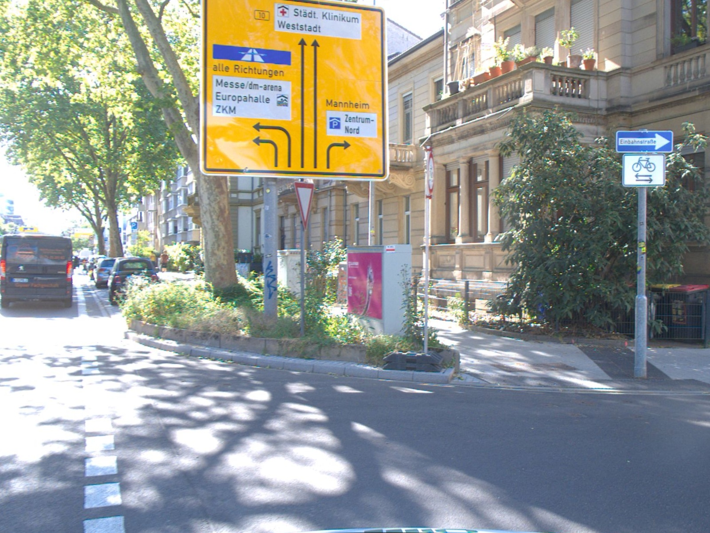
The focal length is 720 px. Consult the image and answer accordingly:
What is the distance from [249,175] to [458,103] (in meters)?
8.23

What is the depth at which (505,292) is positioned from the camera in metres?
14.1

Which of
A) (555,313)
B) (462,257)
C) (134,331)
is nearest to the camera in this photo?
(555,313)

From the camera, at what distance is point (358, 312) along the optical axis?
497 inches

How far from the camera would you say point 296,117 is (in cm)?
1285

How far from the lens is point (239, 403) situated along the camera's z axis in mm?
7717

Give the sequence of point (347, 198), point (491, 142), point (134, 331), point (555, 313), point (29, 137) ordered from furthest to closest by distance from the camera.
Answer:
point (29, 137) → point (347, 198) → point (491, 142) → point (134, 331) → point (555, 313)

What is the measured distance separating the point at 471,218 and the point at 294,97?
7455 millimetres

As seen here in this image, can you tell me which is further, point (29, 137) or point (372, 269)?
point (29, 137)

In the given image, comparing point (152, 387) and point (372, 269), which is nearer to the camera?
point (152, 387)

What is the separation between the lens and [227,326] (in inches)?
481

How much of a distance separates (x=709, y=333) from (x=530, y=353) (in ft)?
12.0

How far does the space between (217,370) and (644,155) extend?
6801 millimetres

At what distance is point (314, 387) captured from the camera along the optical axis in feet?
29.4

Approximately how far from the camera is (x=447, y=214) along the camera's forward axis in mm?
20049

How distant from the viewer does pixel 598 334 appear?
42.9 ft

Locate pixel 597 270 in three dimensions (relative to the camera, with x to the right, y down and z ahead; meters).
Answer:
(4.54, 0.07, 13.26)

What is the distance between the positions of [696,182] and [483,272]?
5.25 meters

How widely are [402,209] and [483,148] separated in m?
11.2

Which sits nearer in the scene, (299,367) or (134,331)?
(299,367)

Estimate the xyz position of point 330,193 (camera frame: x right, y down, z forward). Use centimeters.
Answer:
(-117, -334, 3472)

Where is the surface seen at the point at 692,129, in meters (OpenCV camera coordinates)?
(6.97, -2.69, 14.53)

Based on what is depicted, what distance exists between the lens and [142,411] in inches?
287
